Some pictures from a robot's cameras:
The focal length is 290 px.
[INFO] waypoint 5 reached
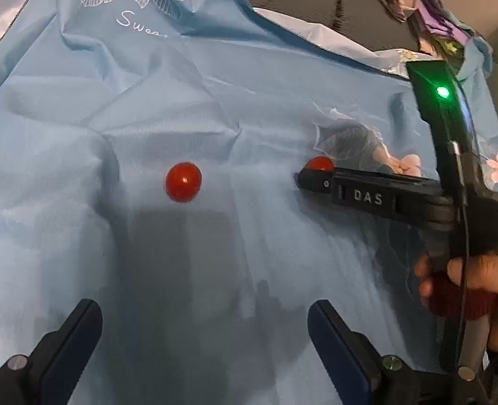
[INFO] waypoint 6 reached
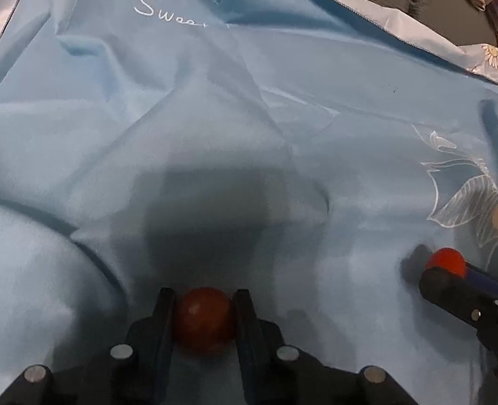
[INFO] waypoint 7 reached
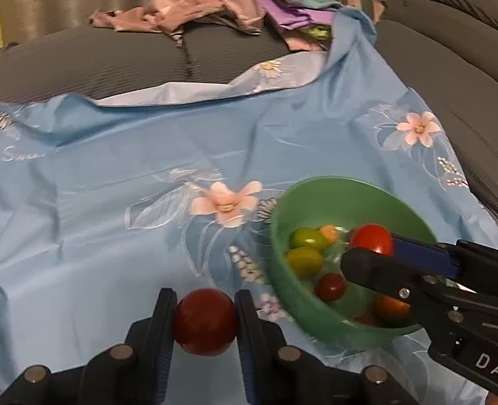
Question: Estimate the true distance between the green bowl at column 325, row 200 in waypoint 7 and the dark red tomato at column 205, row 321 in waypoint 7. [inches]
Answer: 11.1

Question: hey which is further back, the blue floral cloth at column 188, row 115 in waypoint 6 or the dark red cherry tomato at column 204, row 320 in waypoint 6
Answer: blue floral cloth

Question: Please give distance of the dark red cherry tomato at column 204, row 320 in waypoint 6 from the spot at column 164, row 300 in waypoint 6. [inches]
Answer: 0.7

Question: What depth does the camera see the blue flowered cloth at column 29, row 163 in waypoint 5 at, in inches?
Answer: 6.0

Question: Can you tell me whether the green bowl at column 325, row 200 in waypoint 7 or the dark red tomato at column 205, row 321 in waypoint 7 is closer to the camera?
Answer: dark red tomato

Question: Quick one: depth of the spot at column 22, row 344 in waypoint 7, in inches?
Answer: 7.8

